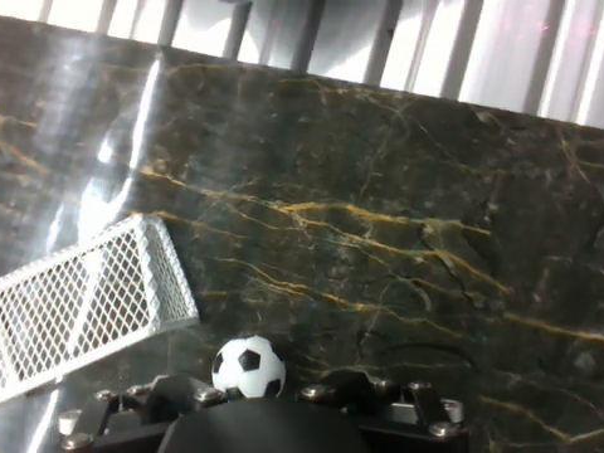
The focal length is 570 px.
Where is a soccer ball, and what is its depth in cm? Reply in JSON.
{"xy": [247, 365], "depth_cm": 26.4}
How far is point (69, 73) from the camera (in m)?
0.333
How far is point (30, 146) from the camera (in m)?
0.333
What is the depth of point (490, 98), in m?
0.288
